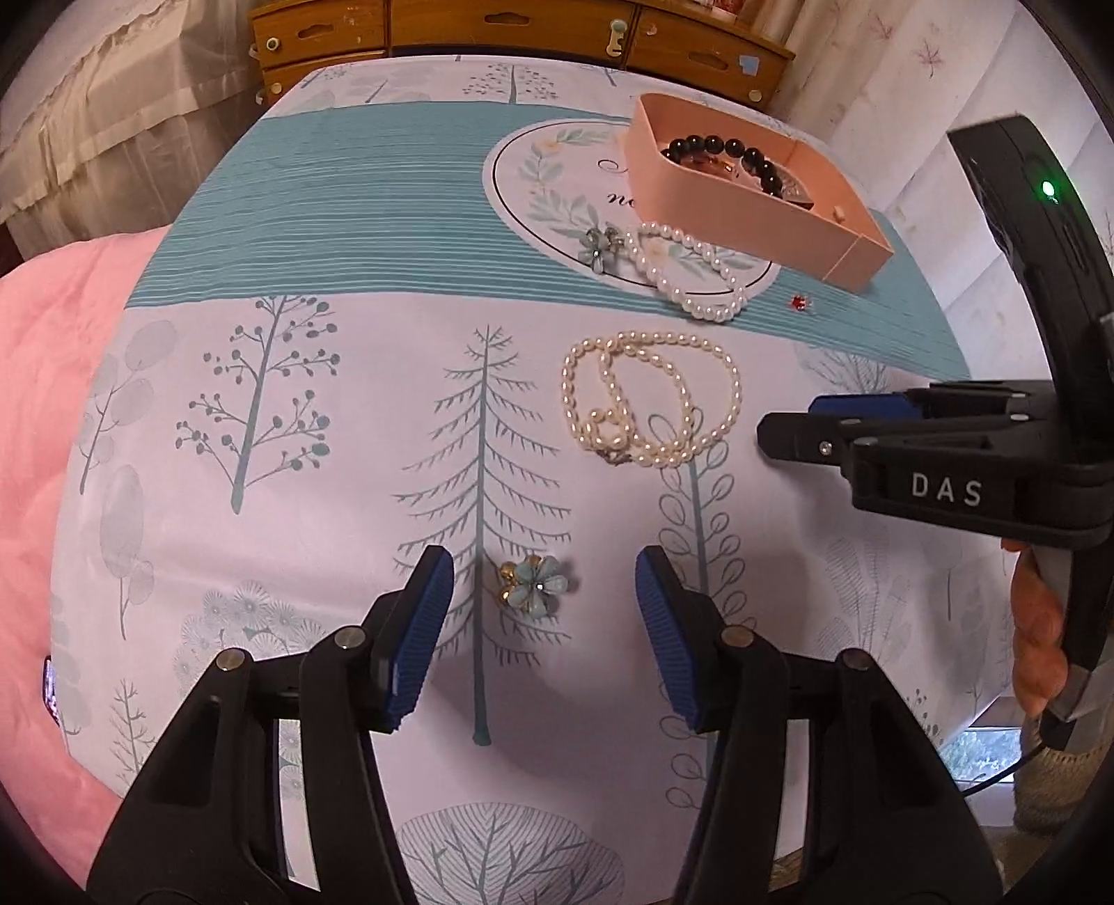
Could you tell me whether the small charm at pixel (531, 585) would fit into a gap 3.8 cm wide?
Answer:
yep
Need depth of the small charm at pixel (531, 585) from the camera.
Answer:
Looks like 144 mm.
